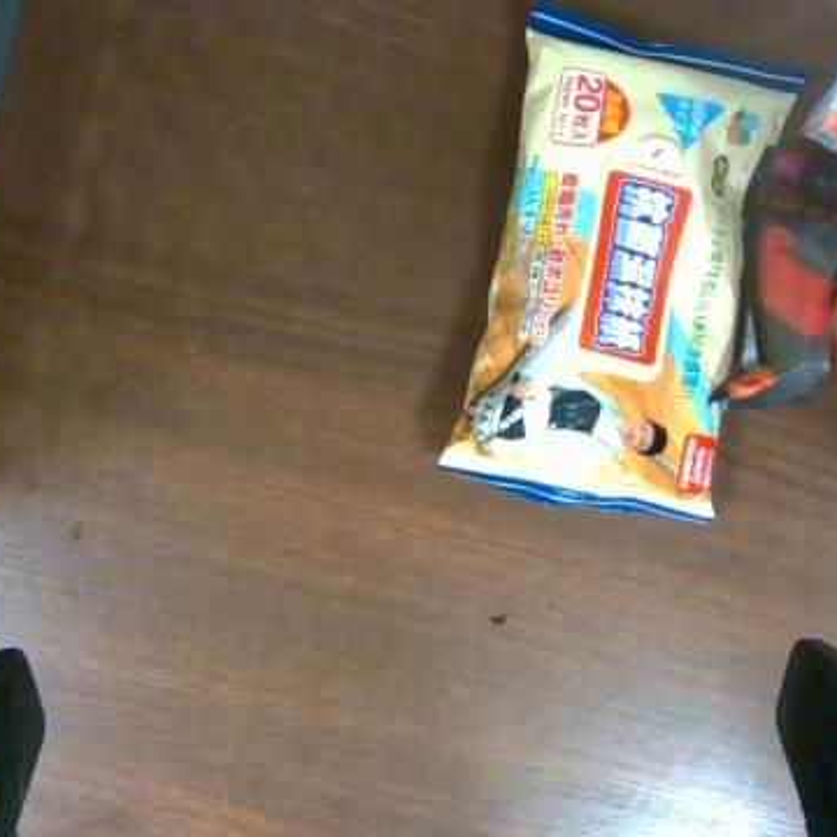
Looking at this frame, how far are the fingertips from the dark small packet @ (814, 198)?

About 0.355 meters straight-line.

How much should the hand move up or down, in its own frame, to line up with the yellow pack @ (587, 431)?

It's 0.086 meters down in the gripper's frame.

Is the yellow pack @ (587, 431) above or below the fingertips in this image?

In the image, the yellow pack @ (587, 431) is above the fingertips.

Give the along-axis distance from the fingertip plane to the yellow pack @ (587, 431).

Still 0.241 meters.

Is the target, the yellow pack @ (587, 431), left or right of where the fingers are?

It's right for the yellow pack @ (587, 431).

